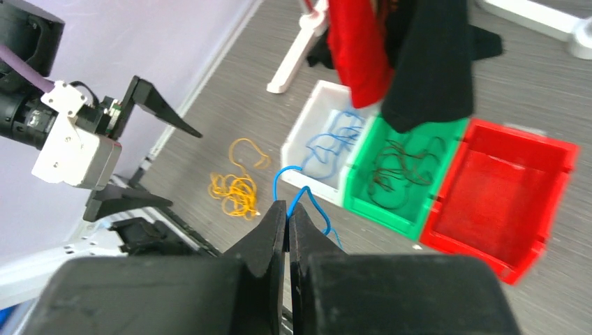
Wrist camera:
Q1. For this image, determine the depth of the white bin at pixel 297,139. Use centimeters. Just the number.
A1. 51.2

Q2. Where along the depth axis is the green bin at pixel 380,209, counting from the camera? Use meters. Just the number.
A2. 0.445

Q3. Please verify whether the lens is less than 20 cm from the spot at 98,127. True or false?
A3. false

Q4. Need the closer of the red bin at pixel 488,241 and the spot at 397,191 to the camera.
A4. red bin at pixel 488,241

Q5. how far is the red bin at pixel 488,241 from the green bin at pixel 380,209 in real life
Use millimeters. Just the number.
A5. 151

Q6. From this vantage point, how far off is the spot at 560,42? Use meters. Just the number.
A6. 0.469

